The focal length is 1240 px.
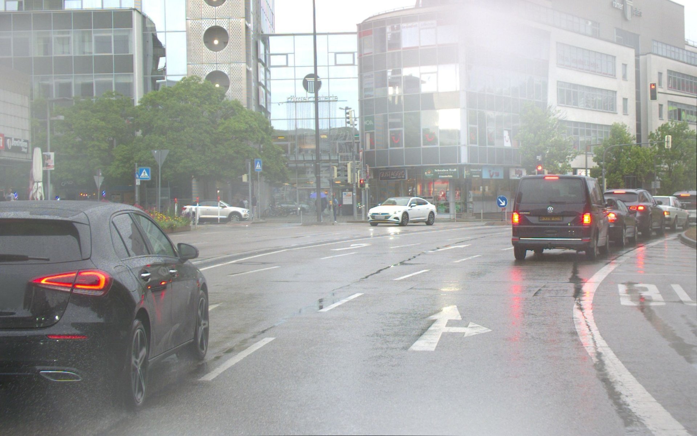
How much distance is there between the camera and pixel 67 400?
7.48m

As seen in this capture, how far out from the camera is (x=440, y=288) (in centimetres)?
1841

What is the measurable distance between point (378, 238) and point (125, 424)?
95.2 feet

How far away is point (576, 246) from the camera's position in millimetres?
30936

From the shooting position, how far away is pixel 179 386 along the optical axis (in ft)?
29.9

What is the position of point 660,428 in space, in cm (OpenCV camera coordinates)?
(197, 133, 779)

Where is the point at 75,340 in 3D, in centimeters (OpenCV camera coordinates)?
(-162, 76, 745)

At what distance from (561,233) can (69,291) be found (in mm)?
21069

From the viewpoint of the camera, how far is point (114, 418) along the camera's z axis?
24.7 feet

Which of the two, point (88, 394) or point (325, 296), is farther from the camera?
point (325, 296)

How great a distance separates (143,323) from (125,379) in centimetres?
65

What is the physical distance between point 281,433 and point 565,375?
3092 millimetres

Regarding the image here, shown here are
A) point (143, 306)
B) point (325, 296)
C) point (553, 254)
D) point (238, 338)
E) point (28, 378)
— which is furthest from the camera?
point (553, 254)

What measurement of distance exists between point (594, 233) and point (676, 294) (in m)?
9.93

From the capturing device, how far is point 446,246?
31.0 metres

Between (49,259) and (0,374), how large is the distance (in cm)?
74

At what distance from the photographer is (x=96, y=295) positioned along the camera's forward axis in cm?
768

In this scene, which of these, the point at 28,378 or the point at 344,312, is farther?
the point at 344,312

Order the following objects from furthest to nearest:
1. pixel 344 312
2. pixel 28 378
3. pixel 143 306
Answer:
pixel 344 312, pixel 143 306, pixel 28 378

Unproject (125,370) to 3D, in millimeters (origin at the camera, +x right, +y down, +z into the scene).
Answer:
(-1380, 970, 7772)

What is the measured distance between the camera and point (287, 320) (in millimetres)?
14024

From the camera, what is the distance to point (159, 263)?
755 cm

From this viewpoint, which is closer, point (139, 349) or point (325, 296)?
point (139, 349)
